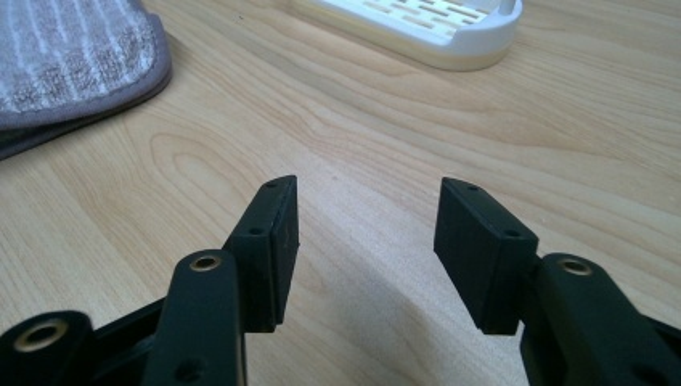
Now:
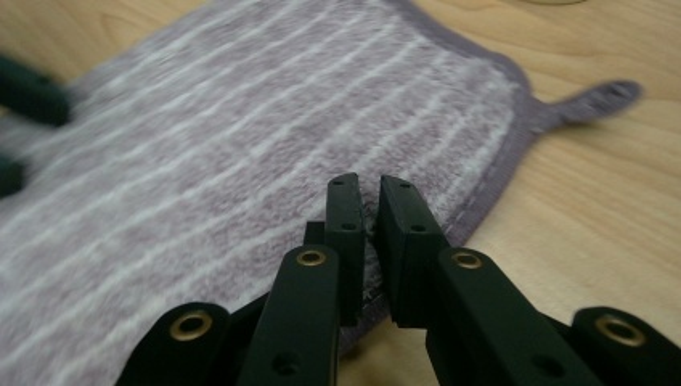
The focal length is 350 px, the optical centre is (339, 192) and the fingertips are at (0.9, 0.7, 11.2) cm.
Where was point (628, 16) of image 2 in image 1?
[517, 81]
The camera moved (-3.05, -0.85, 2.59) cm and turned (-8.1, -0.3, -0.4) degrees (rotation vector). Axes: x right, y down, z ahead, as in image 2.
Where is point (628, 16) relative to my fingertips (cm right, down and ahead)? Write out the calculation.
In image 1: (517, 81)
Lens distortion: small
With the camera's turn undone = (517, 81) rotated by (8.1, 0.3, 0.4) degrees = (531, 25)
Disparity in x = 531 - 628 = -97 px
Pixels from centre = 531 - 339 = 192 px
Depth = (focal length * move right - pixels from centre * move ahead) / disparity = (350 * (-3.05) - 192 * 2.59) / (-97) = (-1067.5 - 497.28) / (-97) = -1564.78 / (-97) = 16.1 cm
Right of the camera = (x - centre x) * depth / focal length = (628 - 339) * 16.1 / 350 = 13.3 cm
Down from the camera = (y - centre y) * depth / focal length = (16 - 192) * 16.1 / 350 = -8.1 cm
Offset = (right, down, depth) - fingertips = (13.3, -8.1, 16.1) - (0.9, 0.7, 11.2) = (12.4, -8.8, 4.9) cm
Between the fingers? no
